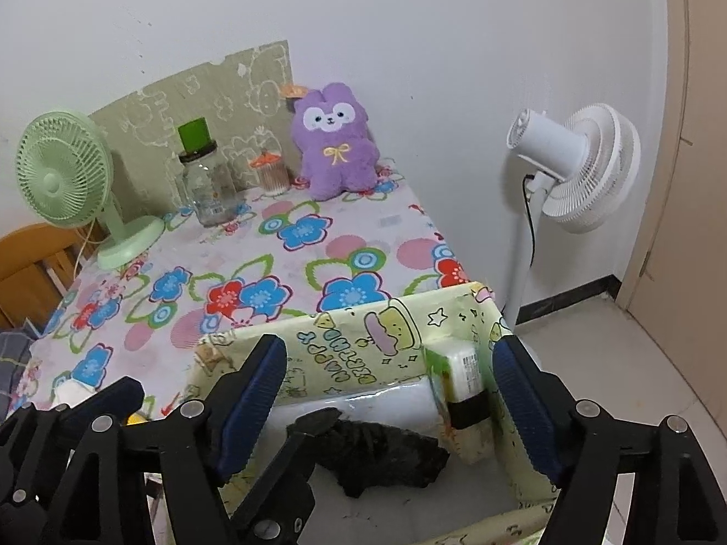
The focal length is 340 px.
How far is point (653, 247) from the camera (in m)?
0.93
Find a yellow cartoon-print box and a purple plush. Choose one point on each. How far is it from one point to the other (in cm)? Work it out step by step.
Yellow cartoon-print box: pixel (359, 343), depth ~ 22.0 cm
Purple plush: pixel (337, 139), depth ~ 54.5 cm
Gap in the image plane ~ 25.8 cm
Depth gap = 54.5 - 22.0 = 32.5 cm
Total distance = sqrt(gap in the image plane**2 + depth gap**2) = sqrt(25.8**2 + 32.5**2) = 41.5 cm
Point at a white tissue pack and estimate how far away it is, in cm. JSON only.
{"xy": [466, 387], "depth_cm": 17.4}
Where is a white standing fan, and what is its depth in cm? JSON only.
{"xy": [573, 172], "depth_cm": 59.9}
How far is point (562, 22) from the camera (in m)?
0.59
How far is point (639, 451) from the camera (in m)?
0.05
